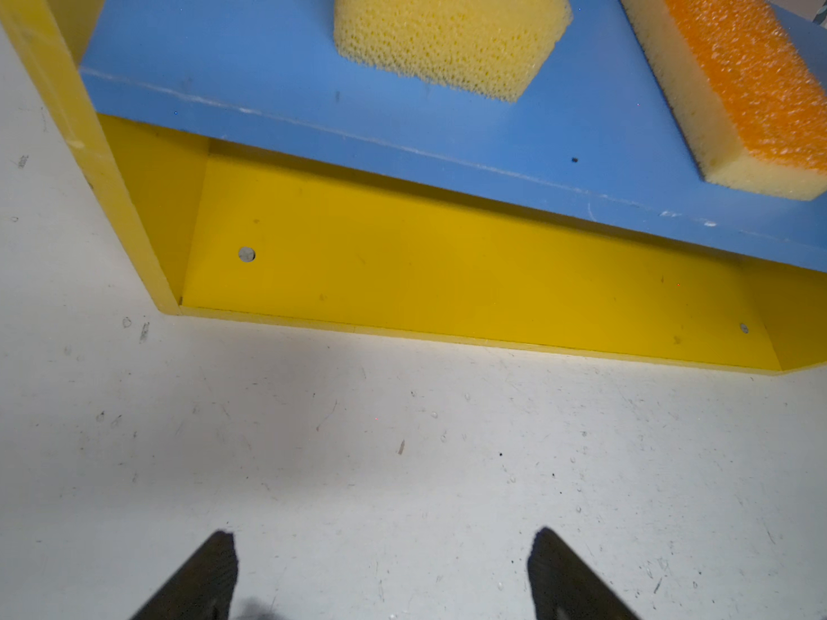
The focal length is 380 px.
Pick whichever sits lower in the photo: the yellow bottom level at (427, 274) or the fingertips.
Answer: the fingertips
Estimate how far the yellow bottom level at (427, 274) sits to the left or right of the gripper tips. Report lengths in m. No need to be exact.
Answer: right by 0.03 metres
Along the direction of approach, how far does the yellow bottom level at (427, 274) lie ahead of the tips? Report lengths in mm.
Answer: approx. 190 millimetres
